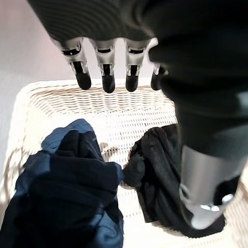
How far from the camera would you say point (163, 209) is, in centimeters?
23.2 cm
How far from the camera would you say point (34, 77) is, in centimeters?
41.2 cm
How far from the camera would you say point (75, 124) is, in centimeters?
24.9 cm
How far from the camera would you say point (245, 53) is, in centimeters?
4.7 cm
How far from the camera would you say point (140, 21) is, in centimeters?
6.0 cm
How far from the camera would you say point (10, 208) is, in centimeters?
15.8 cm
